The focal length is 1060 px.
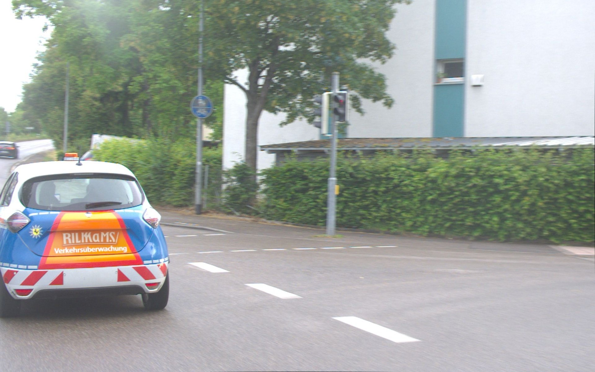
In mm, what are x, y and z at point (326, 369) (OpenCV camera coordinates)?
(237, 1412, 8066)

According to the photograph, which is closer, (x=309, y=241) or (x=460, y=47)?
(x=309, y=241)

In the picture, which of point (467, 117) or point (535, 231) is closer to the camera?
point (535, 231)

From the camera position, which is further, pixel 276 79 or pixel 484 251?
pixel 276 79

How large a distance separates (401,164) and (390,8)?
5036 millimetres

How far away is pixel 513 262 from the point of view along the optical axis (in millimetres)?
18060

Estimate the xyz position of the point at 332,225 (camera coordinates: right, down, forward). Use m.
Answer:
(0.85, 0.99, 24.65)

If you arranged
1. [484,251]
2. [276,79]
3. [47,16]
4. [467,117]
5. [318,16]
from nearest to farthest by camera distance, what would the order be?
[484,251]
[318,16]
[276,79]
[467,117]
[47,16]

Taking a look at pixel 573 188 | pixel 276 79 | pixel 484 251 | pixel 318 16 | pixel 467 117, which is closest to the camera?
pixel 484 251

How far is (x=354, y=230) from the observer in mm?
24082

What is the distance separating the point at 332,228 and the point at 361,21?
190 inches

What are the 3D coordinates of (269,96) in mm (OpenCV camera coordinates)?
(-694, -2252, 28098)

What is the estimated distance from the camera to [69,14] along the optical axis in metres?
53.4

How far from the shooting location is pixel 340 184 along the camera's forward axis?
22.3 metres

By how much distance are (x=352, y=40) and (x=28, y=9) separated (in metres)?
35.4

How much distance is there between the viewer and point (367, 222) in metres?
23.9

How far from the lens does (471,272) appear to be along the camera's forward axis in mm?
15806

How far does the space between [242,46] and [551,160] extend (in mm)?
7549

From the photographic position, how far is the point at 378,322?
34.0ft

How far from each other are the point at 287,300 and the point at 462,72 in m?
19.8

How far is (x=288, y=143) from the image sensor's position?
34.1 m

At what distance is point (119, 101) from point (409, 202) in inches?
1623

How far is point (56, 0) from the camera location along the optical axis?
54.7 m
